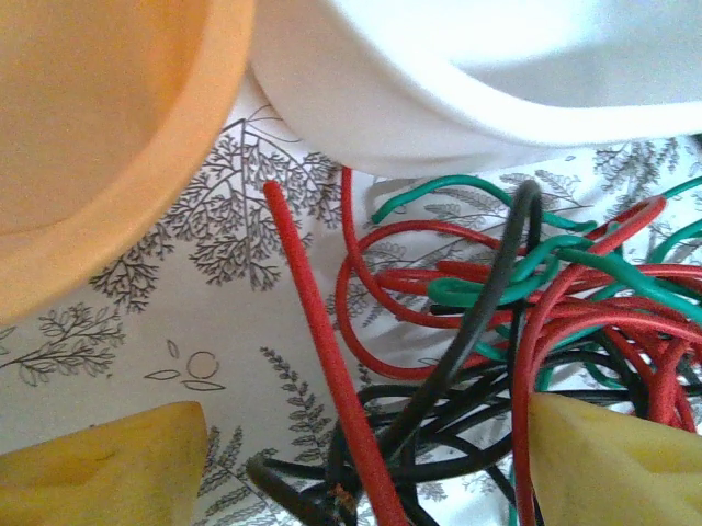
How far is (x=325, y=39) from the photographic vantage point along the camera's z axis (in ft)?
0.215

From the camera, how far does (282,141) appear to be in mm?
123

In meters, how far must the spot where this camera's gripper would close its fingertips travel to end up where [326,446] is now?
0.031

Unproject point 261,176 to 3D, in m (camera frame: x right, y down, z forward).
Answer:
(-0.026, -0.024, 0.120)

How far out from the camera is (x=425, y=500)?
126 mm

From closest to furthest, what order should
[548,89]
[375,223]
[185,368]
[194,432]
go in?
[194,432], [185,368], [375,223], [548,89]

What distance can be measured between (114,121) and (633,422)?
0.426 feet

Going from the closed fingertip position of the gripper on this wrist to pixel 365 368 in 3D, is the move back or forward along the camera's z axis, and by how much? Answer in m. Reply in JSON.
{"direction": "forward", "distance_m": 0.030}

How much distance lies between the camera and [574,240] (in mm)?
106

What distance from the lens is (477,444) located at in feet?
0.435

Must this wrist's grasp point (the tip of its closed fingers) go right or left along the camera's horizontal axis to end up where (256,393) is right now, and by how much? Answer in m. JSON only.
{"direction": "left", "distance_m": 0.028}

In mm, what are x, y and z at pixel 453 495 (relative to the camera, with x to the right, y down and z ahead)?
(30, 71, 129)

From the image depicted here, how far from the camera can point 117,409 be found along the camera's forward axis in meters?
0.102

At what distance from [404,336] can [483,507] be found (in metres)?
0.060

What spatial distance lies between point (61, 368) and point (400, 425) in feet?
0.265

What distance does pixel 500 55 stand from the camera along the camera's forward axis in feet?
0.493

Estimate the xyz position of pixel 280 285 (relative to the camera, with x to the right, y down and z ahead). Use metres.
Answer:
(-0.021, 0.006, 0.118)

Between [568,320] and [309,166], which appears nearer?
[568,320]

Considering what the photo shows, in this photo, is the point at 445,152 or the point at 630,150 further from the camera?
the point at 630,150

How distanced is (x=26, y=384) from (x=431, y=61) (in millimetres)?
109

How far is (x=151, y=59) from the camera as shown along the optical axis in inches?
4.24

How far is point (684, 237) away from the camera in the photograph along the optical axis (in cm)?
16.8

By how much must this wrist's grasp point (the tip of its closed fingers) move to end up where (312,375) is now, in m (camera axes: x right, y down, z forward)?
(-0.014, -0.003, 0.025)

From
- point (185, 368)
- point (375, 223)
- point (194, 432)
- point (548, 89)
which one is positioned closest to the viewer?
point (194, 432)

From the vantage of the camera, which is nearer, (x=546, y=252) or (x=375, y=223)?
(x=546, y=252)

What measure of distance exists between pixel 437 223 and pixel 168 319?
8.2cm
